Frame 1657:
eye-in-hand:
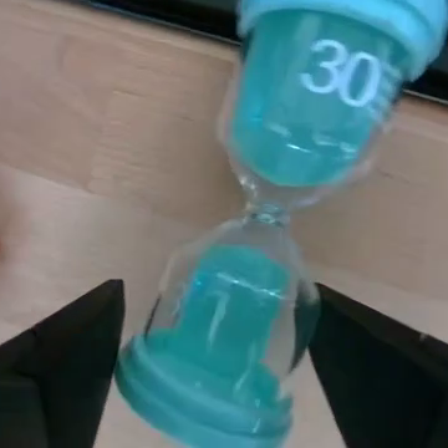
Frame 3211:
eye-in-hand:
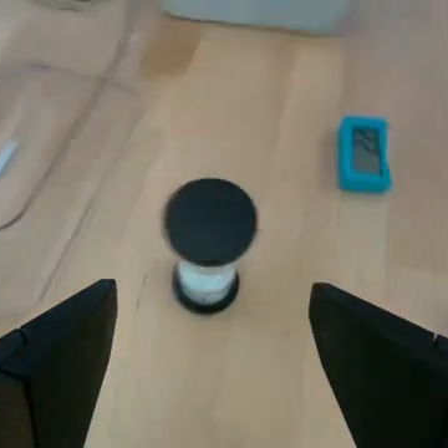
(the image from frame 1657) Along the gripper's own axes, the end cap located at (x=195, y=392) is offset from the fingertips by 0.01 m to the left, 0.00 m down and 0.03 m back.
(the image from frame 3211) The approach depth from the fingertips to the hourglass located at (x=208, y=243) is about 0.08 m.
